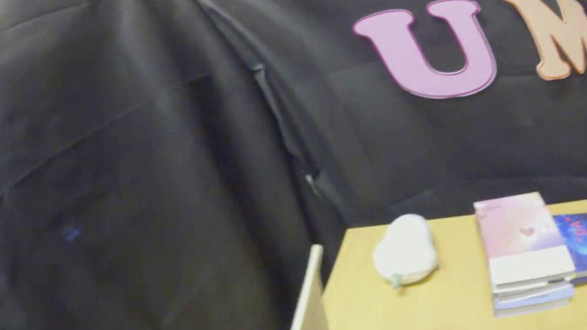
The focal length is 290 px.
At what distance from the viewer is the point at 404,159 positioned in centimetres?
76.5

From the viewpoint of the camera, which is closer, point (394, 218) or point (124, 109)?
point (124, 109)

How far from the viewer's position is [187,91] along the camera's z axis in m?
0.534

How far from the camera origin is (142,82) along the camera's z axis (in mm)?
452

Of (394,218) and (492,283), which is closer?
(492,283)

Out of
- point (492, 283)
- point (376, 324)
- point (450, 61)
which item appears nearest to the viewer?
point (492, 283)

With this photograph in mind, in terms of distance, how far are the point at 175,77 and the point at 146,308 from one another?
1.569 feet

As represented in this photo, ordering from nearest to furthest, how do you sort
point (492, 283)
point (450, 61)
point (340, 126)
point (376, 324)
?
1. point (492, 283)
2. point (376, 324)
3. point (450, 61)
4. point (340, 126)

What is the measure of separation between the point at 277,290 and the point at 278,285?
0.016 m

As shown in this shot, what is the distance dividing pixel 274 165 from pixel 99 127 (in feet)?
1.377

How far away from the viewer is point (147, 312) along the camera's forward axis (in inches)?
13.30

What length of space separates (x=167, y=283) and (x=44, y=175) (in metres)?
0.272

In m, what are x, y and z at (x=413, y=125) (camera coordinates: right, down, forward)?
(0.313, -0.132, 0.715)

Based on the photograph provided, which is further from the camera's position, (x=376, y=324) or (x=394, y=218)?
(x=394, y=218)

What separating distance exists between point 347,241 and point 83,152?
2.178 feet

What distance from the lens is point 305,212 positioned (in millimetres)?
792

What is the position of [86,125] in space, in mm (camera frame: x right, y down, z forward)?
(-306, -90, 354)

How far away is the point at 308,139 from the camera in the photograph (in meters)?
0.812

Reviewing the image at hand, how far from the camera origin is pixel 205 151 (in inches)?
20.85

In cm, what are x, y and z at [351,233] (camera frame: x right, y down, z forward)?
(16.3, 21.5, 76.9)

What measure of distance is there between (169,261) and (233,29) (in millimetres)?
676

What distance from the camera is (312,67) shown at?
0.719 metres

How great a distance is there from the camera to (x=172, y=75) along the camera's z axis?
51.2 centimetres
